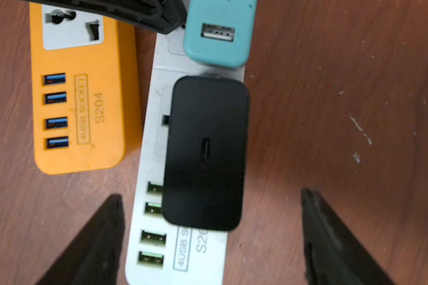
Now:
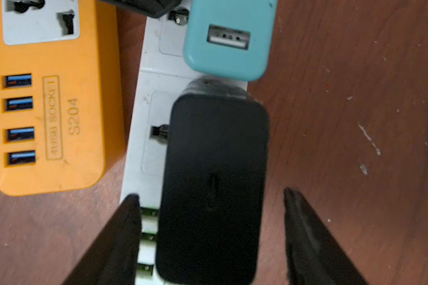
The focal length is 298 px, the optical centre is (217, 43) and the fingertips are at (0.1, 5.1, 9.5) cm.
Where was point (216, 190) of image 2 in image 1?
[208, 150]
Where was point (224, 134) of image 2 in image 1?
[215, 104]
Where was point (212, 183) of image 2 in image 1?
[204, 145]
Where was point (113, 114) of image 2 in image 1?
[132, 107]
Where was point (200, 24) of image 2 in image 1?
[195, 23]
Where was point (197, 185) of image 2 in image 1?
[193, 147]
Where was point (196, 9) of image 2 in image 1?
[192, 12]
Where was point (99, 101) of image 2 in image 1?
[119, 94]
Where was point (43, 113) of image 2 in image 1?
[75, 105]
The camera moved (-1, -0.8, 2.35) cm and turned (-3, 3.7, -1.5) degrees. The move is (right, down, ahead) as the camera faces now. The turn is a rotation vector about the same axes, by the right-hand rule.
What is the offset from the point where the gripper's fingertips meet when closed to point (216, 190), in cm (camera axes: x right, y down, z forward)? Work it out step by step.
Same point in image 1: (208, 150)
Lens distortion: small
Corrected for the turn = (208, 150) rotated by (3, -3.7, 1.5) degrees = (186, 133)
Shift in y = 133 - 190 = -57 px
Pixels from centre = 133 - 43 = 90 px
Depth = (focal length × move down - pixels from centre × move ahead) / shift = (298 × (-0.8) - 90 × 2.35) / (-57) = (-238.4 - 211.5) / (-57) = -449.9 / (-57) = 7.9 cm
Right of the camera ≈ 0.0 cm
Down from the camera ≈ 3.6 cm
From the fingertips = (right, down, depth) - fingertips = (0.0, 3.6, 7.9) - (0.1, 5.1, 9.5) = (-0.1, -1.5, -1.6) cm
Would closing now pinch that exact spot? no
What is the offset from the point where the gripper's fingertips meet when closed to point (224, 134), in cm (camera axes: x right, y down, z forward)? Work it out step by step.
Same point in image 1: (215, 104)
Lens distortion: small
Corrected for the turn = (215, 104) rotated by (3, -3.7, 1.5) degrees = (194, 88)
Shift in y = 88 - 134 = -46 px
Pixels from centre = 88 - 43 = 45 px
Depth = (focal length × move down - pixels from centre × move ahead) / shift = (298 × (-0.8) - 45 × 2.35) / (-46) = (-238.4 - 105.75) / (-46) = -344.15 / (-46) = 7.5 cm
Right of the camera ≈ 0.2 cm
Down from the camera ≈ 2.1 cm
From the fingertips = (right, down, depth) - fingertips = (0.2, 2.1, 7.5) - (0.1, 5.1, 9.5) = (0.1, -3.0, -2.0) cm
Would closing now pinch that exact spot? no
